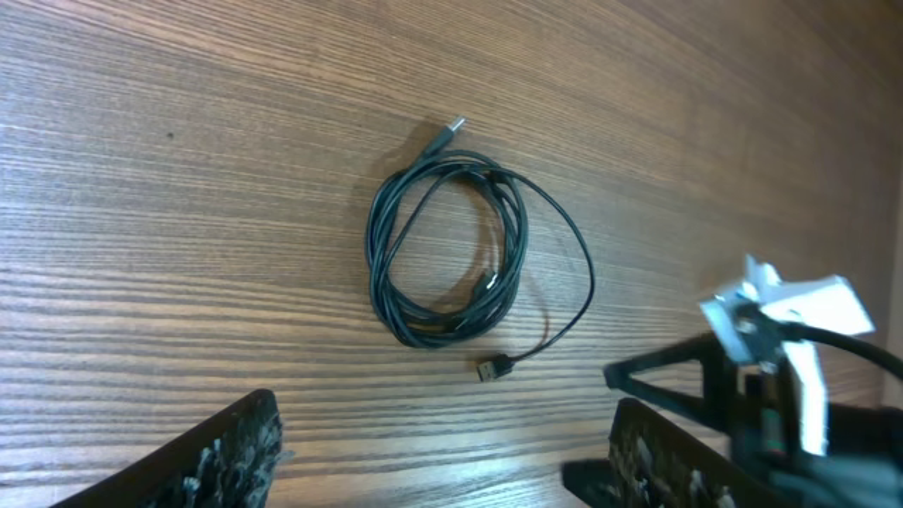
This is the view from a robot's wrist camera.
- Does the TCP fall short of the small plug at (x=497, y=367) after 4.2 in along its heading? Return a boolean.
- True
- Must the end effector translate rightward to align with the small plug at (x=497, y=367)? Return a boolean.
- True
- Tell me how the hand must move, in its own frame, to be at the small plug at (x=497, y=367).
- Right: 1.3 in / down: 6.1 in / forward: 7.9 in
